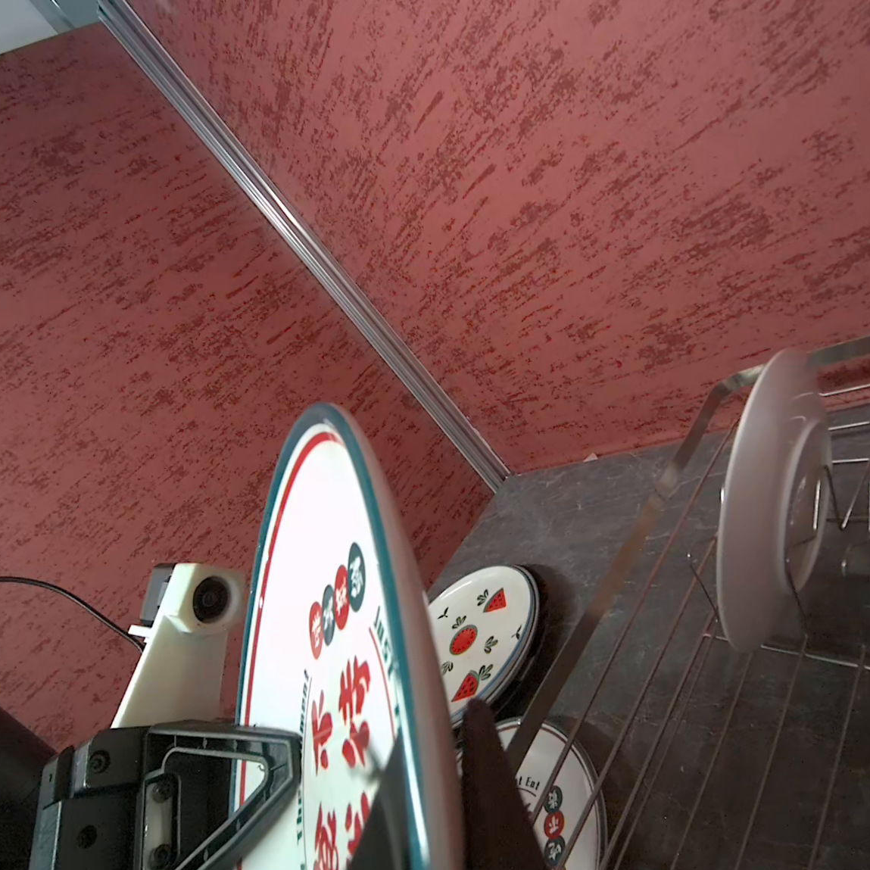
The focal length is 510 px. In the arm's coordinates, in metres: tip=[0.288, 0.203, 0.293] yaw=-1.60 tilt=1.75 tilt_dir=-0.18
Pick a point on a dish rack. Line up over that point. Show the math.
Dish rack: pixel (830, 768)
Where the gripper would land: below the picture
Gap right in the picture ~ 0.065 m
Gap up in the picture ~ 0.160 m
Picture right, in the arm's axes = (cos(yaw), sin(yaw)) = (cos(-1.60), sin(-1.60)) = (-0.029, -1.000)
Picture up, in the arm's axes = (-sin(yaw), cos(yaw)) = (1.000, -0.029)
Move = gap right * picture right + gap up * picture up = 0.065 * (-0.029, -1.000) + 0.160 * (1.000, -0.029) = (0.158, -0.070) m
New position = tip + move = (0.288, 0.203) + (0.158, -0.070) = (0.446, 0.133) m
Length of the move = sqrt(0.158**2 + (-0.070)**2) = 0.173 m
Lined up already (within 0.02 m)? 0.173 >= 0.02, so no
